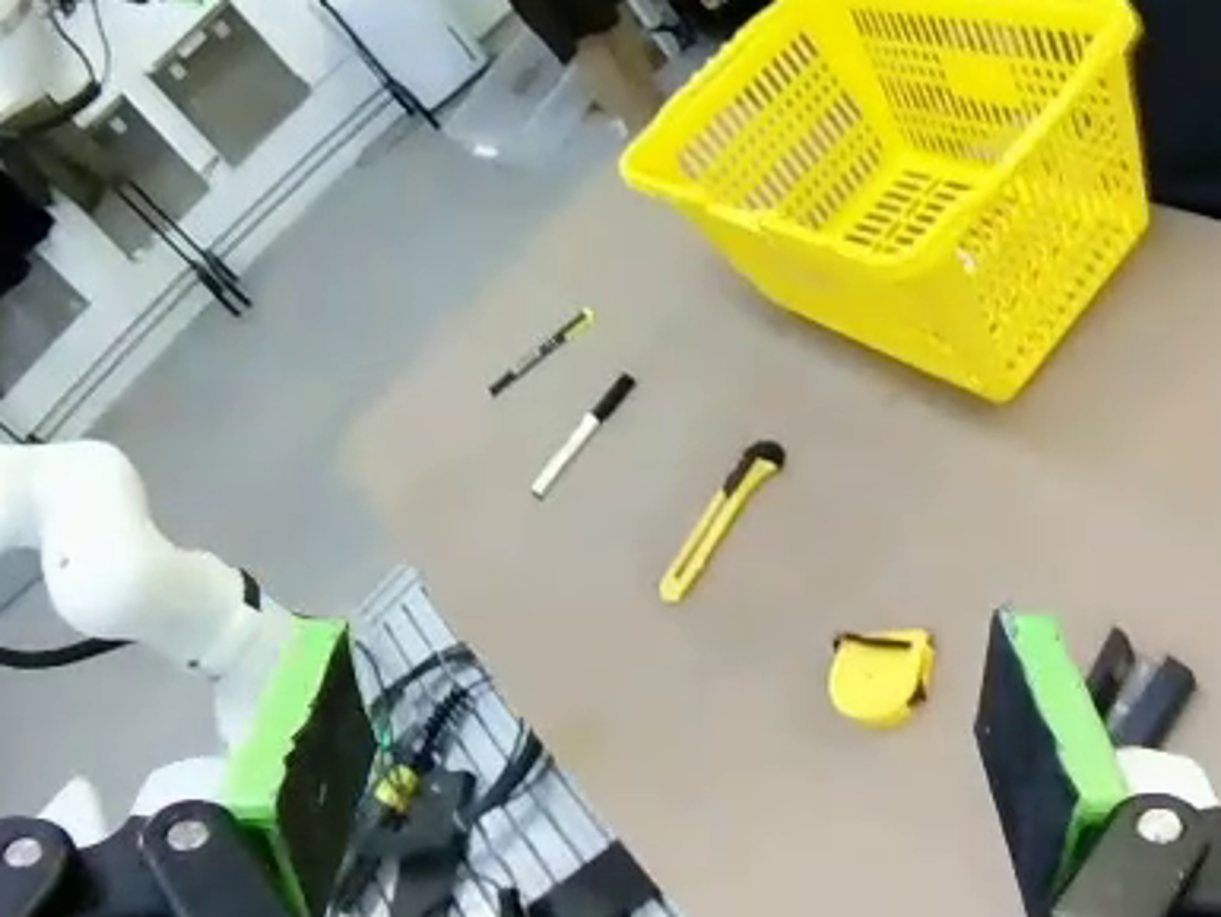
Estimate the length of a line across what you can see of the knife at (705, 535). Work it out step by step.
Physical span ≈ 14.5 cm
Opposite edges: (660, 595), (776, 441)
Span in pixels = √((776 − 660)² + (595 − 441)²) = 193 px
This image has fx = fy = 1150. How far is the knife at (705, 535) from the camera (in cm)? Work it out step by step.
Distance = focal length × physical span / span in pixels = 1150 × 14.5 / 193 = 86.4 cm
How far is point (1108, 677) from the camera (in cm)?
56.7
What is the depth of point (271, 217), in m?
4.507
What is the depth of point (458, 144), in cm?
405.9
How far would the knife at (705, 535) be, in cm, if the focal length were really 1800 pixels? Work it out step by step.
Distance = focal length × physical span / span in pixels = 1800 × 14.5 / 193 = 135.2 cm
